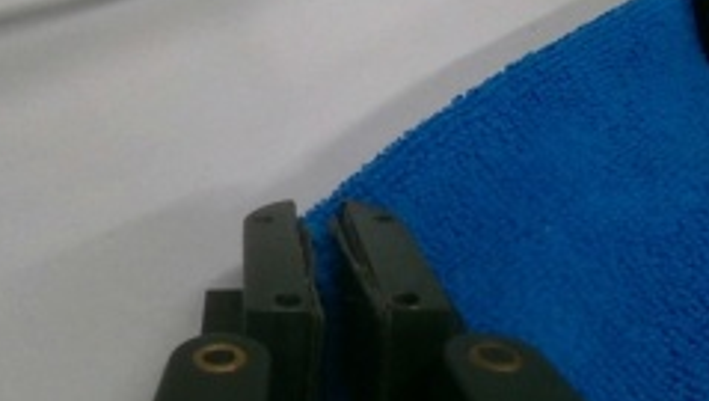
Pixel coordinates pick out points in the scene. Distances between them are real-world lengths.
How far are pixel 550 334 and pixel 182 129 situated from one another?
2.90 inches

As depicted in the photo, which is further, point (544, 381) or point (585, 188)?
point (585, 188)

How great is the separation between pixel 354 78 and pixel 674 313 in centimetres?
7.4

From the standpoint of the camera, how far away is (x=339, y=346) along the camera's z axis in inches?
3.51

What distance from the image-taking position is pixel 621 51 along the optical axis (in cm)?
14.4

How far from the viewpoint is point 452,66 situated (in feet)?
0.50

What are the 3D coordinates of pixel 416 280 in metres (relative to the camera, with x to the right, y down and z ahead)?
(0.007, 0.010, 0.080)

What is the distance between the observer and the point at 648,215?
125 mm

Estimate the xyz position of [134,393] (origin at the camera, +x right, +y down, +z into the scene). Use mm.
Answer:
(-35, 31, 98)

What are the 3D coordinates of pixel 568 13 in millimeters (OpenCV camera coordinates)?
(53, -47, 174)

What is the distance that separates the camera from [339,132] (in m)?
0.13

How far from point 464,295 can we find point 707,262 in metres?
0.05

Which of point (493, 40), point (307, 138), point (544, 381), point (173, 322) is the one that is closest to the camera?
point (544, 381)

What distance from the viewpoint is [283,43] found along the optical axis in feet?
0.46

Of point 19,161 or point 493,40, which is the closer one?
point 19,161

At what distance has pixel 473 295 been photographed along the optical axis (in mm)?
103

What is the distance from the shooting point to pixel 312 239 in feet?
0.32

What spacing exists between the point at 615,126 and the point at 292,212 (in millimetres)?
72

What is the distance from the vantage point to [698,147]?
0.14 m

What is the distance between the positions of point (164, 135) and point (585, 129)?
80mm

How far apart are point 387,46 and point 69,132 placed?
0.07 meters

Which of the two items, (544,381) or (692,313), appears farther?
(692,313)

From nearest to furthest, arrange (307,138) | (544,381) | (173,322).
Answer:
(544,381) < (173,322) < (307,138)
